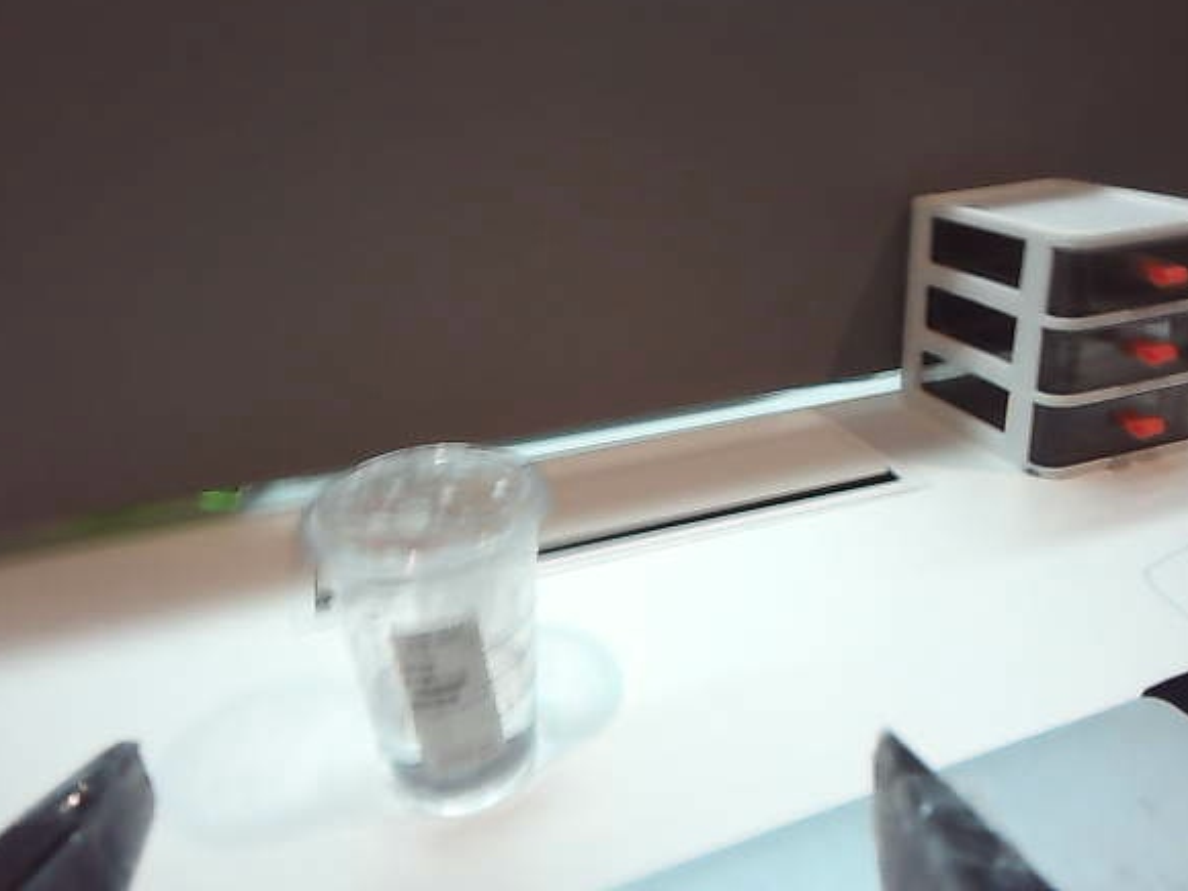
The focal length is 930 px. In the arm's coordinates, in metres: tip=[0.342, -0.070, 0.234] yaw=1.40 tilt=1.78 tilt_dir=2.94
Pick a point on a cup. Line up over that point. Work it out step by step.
Cup: pixel (431, 615)
Spot straight below the gripper: below the image
Offset right in the image: about -0.061 m
Offset up in the image: about 0.215 m
Image right, in the arm's axes = (cos(yaw), sin(yaw)) = (cos(1.40), sin(1.40)) = (0.170, 0.985)
Image up, in the arm's axes = (-sin(yaw), cos(yaw)) = (-0.985, 0.170)
Move = offset right * image right + offset up * image up = -0.061 * (0.170, 0.985) + 0.215 * (-0.985, 0.170) = (-0.222, -0.024) m
Goal = tip + move = (0.342, -0.070) + (-0.222, -0.024) = (0.120, -0.094) m
Length of the move = sqrt((-0.222)^2 + (-0.024)^2) = 0.223 m
Lined up already (within 0.02 m)? 0.223 >= 0.02, so no
